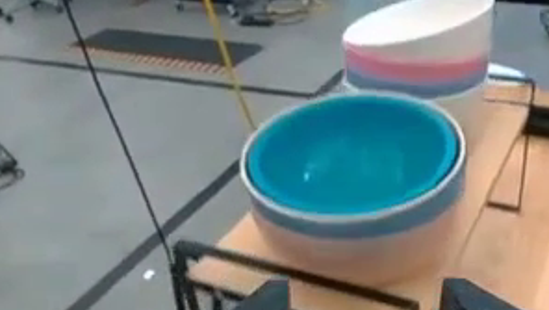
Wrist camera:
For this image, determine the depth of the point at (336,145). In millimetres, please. 497 millimetres
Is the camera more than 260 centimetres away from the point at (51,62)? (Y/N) Y
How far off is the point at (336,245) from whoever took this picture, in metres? 0.393 metres
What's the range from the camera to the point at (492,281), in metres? 0.648 metres
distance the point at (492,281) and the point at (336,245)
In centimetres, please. 33.6 centimetres
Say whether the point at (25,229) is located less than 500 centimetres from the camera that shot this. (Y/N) Y
